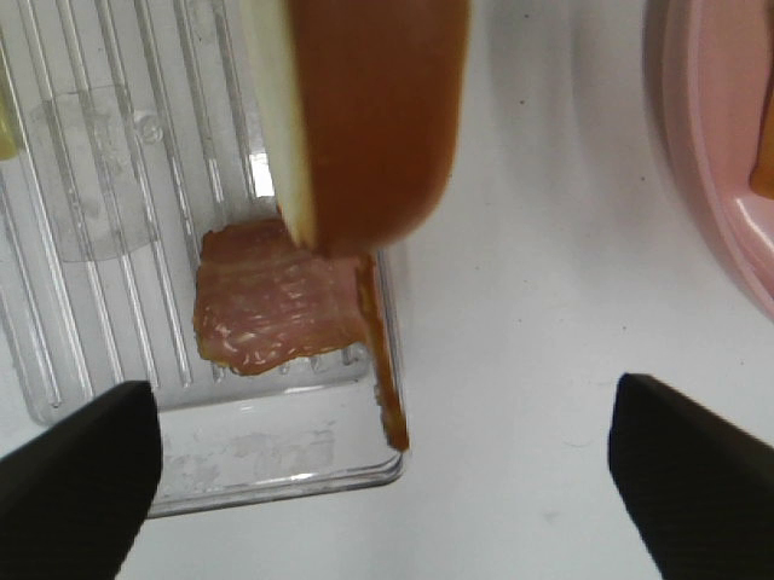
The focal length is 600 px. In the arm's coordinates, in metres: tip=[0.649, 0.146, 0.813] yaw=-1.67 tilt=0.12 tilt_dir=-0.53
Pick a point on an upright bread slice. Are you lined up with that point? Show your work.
Upright bread slice: pixel (364, 109)
Spot straight below the gripper: (371, 325)
Gap right in the image ≈ -0.006 m
Gap up in the image ≈ 0.061 m
Image right, in the arm's axes = (cos(yaw), sin(yaw)) = (cos(-1.67), sin(-1.67)) = (-0.099, -0.995)
Image up, in the arm's axes = (-sin(yaw), cos(yaw)) = (0.995, -0.099)
Move = gap right · image right + gap up · image up = -0.006 · (-0.099, -0.995) + 0.061 · (0.995, -0.099) = (0.061, 0.000) m
New position = tip + move = (0.649, 0.146) + (0.061, 0.000) = (0.710, 0.146) m
Distance to move = √(0.061² + 0.000²) = 0.061 m
Lined up (within 0.02 m)? 0.061 ≥ 0.02, so no
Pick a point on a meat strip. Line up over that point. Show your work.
Meat strip: pixel (279, 308)
Spot straight below the gripper: (371, 325)
Gap right in the image ≈ -0.027 m
Gap up in the image ≈ 0.001 m
Image right, in the arm's axes = (cos(yaw), sin(yaw)) = (cos(-1.67), sin(-1.67)) = (-0.099, -0.995)
Image up, in the arm's axes = (-sin(yaw), cos(yaw)) = (0.995, -0.099)
Move = gap right · image right + gap up · image up = -0.027 · (-0.099, -0.995) + 0.001 · (0.995, -0.099) = (0.004, 0.027) m
New position = tip + move = (0.649, 0.146) + (0.004, 0.027) = (0.653, 0.173) m
Distance to move = √(0.004² + 0.027²) = 0.027 m
Lined up already (within 0.02 m)? 0.027 ≥ 0.02, so no
